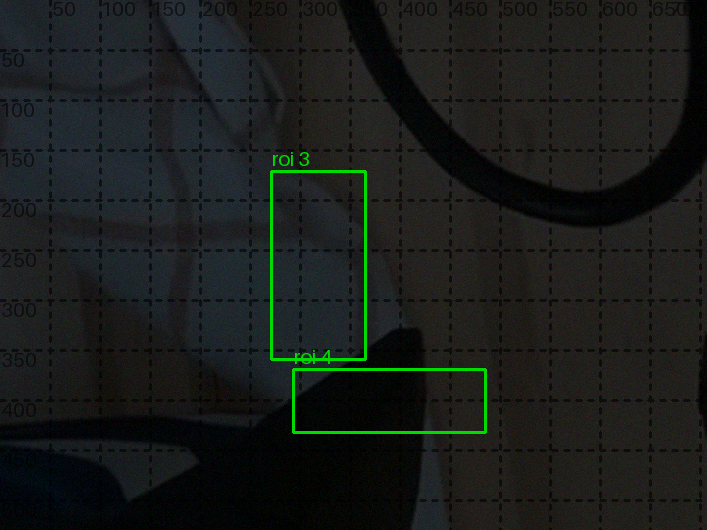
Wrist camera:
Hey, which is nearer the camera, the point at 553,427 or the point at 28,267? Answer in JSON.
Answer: {"estimate": "point at 553,427"}
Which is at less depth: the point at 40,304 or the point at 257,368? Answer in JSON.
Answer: {"estimate": "point at 257,368"}
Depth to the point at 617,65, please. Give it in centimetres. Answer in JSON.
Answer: {"estimate_cm": 23.4}
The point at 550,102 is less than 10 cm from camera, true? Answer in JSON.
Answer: {"estimate": false}
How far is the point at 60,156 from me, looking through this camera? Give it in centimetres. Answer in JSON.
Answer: {"estimate_cm": 26.9}
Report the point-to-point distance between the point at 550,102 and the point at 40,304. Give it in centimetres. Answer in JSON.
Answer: {"estimate_cm": 21.1}
